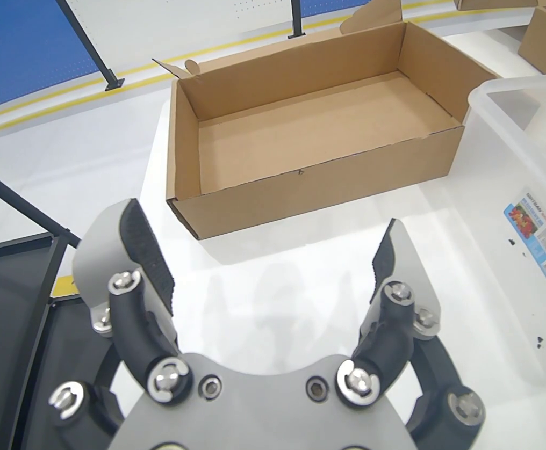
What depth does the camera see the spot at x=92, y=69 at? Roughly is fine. approximately 1.44 meters
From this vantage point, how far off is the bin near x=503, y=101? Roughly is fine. approximately 0.19 meters
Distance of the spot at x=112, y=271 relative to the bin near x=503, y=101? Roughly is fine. approximately 0.27 meters
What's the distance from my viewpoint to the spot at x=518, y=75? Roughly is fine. approximately 0.34 meters
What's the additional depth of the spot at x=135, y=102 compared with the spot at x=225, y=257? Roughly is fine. approximately 1.17 meters
